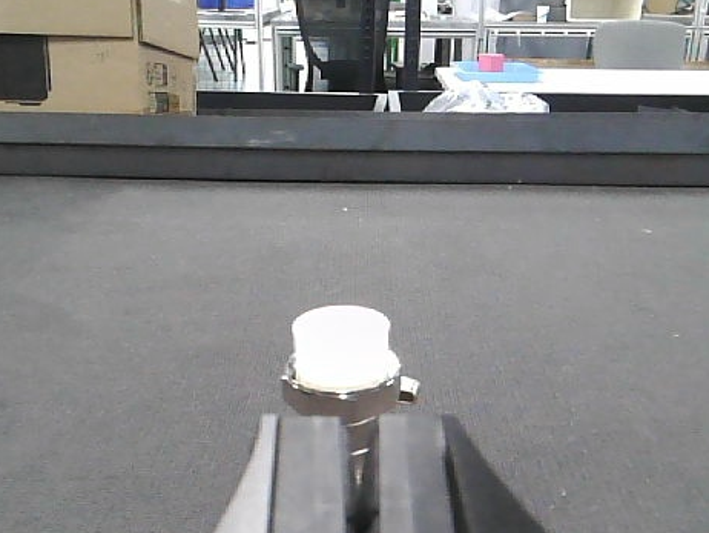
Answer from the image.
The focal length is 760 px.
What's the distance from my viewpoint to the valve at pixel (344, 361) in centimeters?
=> 29.2 centimetres
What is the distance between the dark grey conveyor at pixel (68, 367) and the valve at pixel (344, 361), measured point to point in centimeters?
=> 27.3 centimetres
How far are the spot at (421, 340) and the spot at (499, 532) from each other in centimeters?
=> 45.3 centimetres
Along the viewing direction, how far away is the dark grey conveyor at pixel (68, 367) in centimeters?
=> 49.4 centimetres
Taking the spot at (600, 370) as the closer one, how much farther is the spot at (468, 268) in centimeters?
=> 18.0 centimetres
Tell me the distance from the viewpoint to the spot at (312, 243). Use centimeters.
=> 72.5 centimetres
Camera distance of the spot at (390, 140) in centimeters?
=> 92.9 centimetres
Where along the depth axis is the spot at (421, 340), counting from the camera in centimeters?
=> 53.6 centimetres
